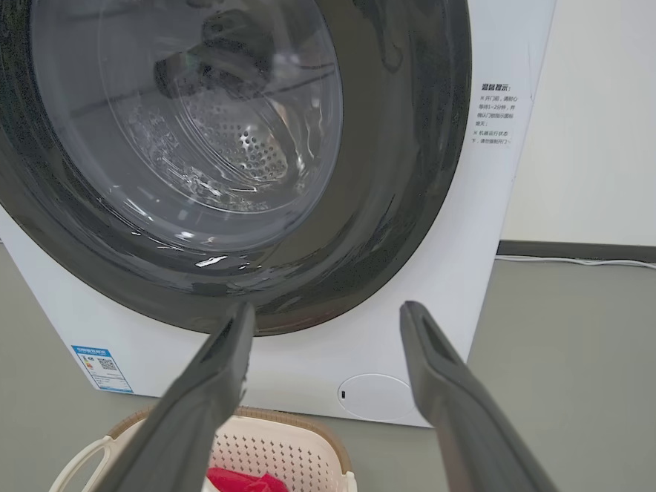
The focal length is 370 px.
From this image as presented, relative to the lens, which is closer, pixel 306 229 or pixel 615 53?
pixel 306 229

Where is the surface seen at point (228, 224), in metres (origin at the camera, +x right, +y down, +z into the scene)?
(-0.121, -0.026, 0.448)

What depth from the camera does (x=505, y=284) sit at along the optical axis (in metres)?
0.938

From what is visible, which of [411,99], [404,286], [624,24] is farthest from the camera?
[624,24]

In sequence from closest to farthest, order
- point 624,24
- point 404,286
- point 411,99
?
point 411,99 → point 404,286 → point 624,24

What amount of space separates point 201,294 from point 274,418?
7.03 inches

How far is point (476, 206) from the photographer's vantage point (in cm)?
37.2

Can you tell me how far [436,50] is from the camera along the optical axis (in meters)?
0.284

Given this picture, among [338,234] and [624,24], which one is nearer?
[338,234]

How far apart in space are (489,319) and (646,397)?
303 mm

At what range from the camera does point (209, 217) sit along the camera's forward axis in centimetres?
45.2

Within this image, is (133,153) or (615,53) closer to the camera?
(133,153)

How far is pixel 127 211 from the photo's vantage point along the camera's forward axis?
0.450 metres

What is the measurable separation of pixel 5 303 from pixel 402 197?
1.130m

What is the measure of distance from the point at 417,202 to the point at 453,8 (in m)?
0.146

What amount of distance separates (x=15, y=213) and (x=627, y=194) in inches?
49.04

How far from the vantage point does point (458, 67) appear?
0.283 m

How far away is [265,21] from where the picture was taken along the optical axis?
1.140 feet

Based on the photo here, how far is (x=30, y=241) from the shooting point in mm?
500

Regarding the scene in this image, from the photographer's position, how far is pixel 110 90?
407mm

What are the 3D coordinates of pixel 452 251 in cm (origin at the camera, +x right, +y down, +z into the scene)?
(13.5, 0.6, 40.1)

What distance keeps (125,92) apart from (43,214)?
0.584 ft

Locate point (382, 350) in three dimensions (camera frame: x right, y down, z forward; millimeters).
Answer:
(76, 145, 498)
